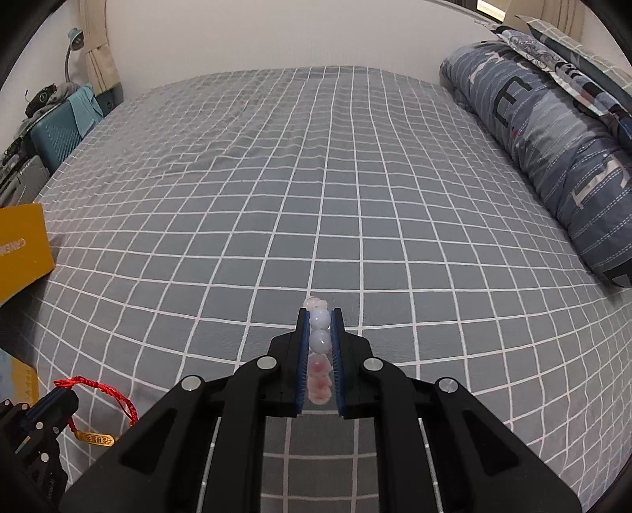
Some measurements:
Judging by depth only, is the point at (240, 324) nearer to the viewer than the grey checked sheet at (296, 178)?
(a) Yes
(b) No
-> (a) Yes
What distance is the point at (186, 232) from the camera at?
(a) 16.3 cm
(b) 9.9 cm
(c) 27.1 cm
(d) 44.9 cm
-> (c) 27.1 cm
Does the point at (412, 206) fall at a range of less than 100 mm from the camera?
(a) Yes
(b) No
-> (b) No
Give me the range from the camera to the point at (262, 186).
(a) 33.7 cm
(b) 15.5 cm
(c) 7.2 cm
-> (a) 33.7 cm
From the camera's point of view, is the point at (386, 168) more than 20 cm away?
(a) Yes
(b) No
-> (a) Yes
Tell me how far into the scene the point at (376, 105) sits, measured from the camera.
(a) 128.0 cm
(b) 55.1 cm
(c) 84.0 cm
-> (b) 55.1 cm
